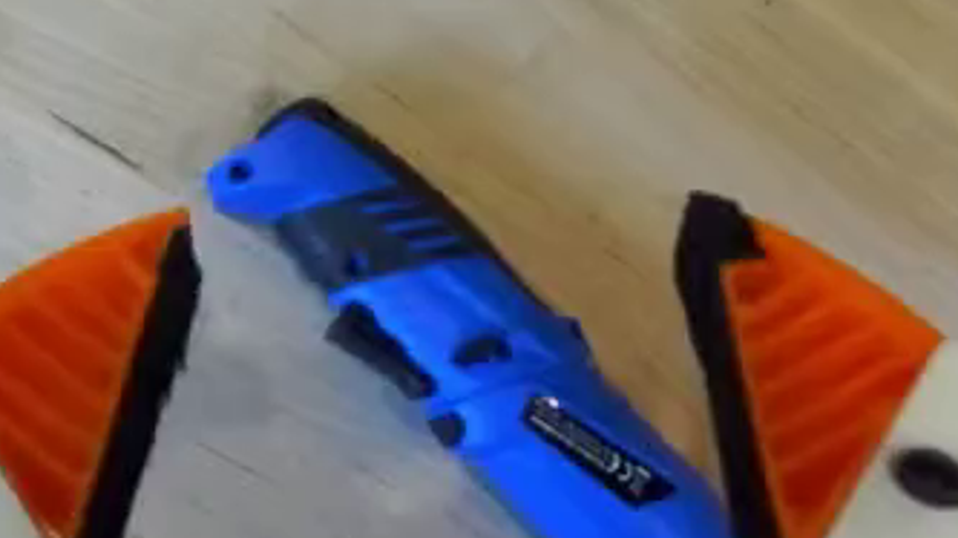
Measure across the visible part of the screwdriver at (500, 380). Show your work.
Actual size ≈ 5.1 cm
Edges: (442, 441), (562, 316)
Size in pixels = sqrt((562 - 442)^2 + (441 - 316)^2) = 173 px
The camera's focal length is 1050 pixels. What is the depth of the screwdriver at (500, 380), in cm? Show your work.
Distance from the camera = focal length * actual size / size in pixels = 1050 * 5.1 / 173 = 31.0 cm
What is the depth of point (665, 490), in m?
0.301
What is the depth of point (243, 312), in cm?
32.2
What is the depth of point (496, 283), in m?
0.310
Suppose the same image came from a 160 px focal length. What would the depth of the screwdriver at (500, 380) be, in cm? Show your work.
Distance from the camera = focal length * actual size / size in pixels = 160 * 5.1 / 173 = 4.7 cm
